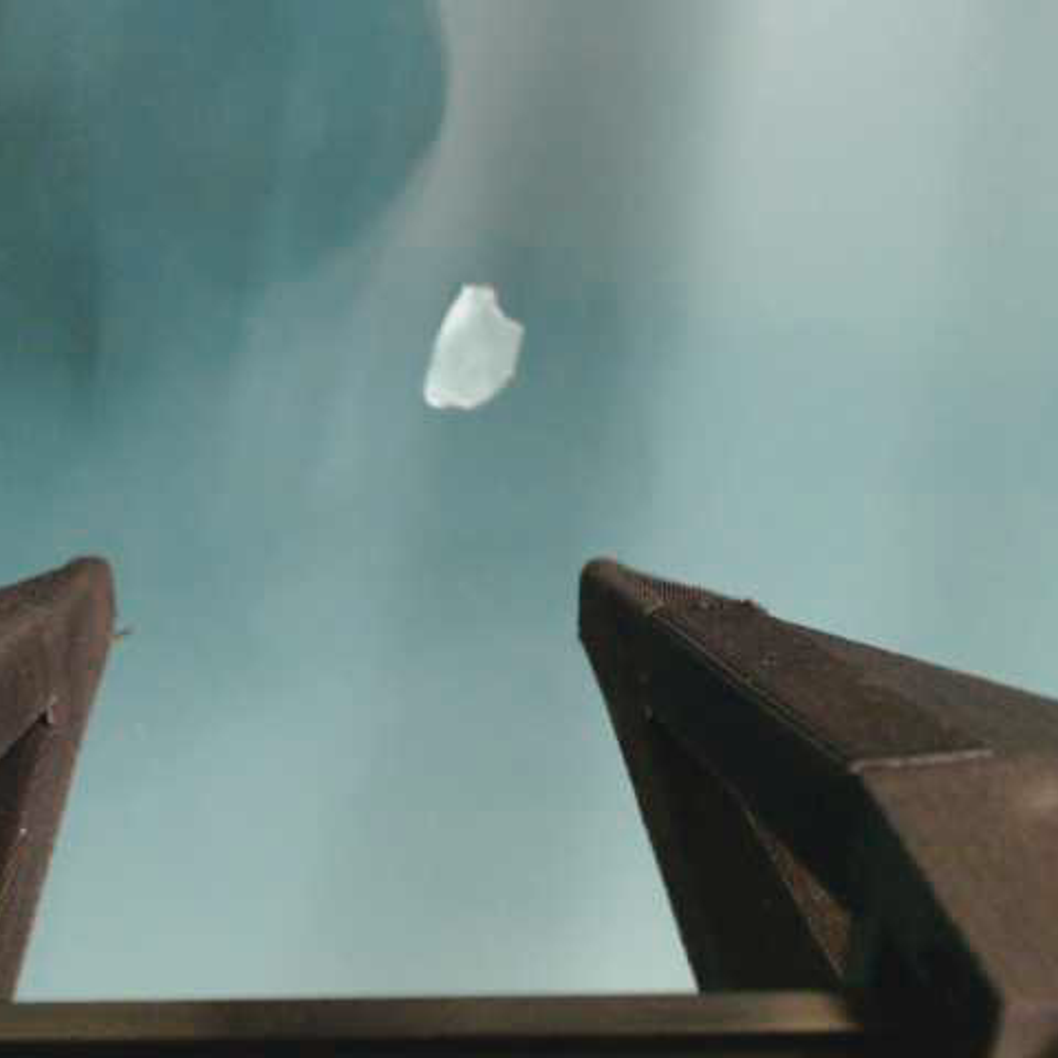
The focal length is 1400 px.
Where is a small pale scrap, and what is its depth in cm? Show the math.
Location: (472, 347)
Edges: (459, 411), (494, 288)
Size in pixels = sqrt((494 - 459)^2 + (411 - 288)^2) = 128 px
Real size: about 1.8 cm
Distance = focal length * real size / size in pixels = 1400 * 1.8 / 128 = 19.7 cm
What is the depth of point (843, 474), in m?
0.206
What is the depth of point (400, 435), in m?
0.199
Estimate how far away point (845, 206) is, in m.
0.206
